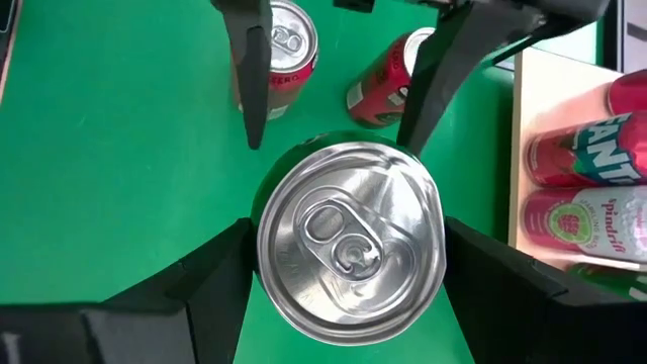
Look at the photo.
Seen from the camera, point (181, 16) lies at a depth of 33.0 cm.
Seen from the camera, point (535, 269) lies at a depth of 7.0 cm.
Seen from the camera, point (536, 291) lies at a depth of 6.1 cm.
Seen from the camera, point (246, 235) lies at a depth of 9.0 cm.
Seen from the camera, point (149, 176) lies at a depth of 31.1 cm.
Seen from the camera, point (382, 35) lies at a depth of 39.0 cm.
